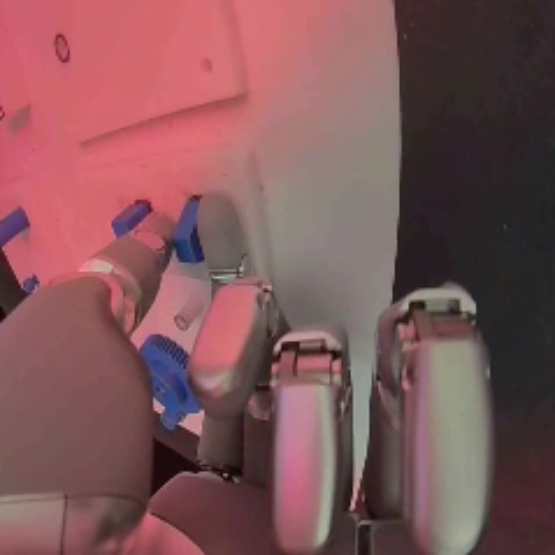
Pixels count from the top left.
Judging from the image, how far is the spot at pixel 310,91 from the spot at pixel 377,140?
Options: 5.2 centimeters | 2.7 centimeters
2.7 centimeters
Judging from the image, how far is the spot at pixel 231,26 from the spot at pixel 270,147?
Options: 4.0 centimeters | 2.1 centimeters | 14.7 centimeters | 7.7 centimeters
4.0 centimeters
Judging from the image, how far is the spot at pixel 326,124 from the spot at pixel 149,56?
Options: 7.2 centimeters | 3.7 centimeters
7.2 centimeters
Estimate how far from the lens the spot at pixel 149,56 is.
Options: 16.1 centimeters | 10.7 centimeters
10.7 centimeters
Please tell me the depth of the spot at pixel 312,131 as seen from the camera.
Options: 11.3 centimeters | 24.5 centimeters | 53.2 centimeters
11.3 centimeters
